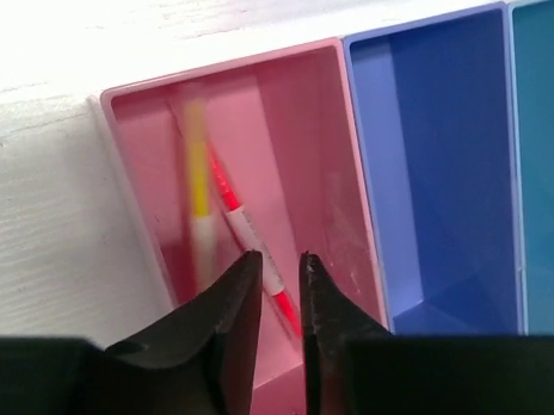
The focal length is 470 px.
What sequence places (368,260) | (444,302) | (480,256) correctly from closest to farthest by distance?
(368,260), (480,256), (444,302)

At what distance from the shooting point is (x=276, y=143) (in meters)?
0.21

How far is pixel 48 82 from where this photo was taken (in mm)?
179

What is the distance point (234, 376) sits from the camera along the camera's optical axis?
0.321 ft

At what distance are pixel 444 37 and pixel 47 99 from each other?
164 millimetres

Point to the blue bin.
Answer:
[437,159]

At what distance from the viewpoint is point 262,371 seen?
241 millimetres

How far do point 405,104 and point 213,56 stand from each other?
0.330 ft

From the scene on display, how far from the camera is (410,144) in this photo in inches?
9.66

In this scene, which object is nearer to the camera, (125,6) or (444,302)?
(125,6)

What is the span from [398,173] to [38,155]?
172 mm

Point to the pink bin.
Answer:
(306, 112)

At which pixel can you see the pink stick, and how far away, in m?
[237, 206], 0.216 m

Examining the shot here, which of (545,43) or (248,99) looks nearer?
(248,99)

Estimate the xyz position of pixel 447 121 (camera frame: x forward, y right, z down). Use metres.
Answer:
(0.217, 0.080, -0.041)

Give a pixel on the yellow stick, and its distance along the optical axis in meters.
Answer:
(198, 178), 0.207 meters

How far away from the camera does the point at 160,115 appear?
0.640 feet

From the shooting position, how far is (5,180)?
0.588 ft

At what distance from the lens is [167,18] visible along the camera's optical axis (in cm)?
19.1

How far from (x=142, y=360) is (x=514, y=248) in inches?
7.35

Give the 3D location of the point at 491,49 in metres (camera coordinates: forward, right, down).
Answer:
(0.181, 0.085, -0.063)
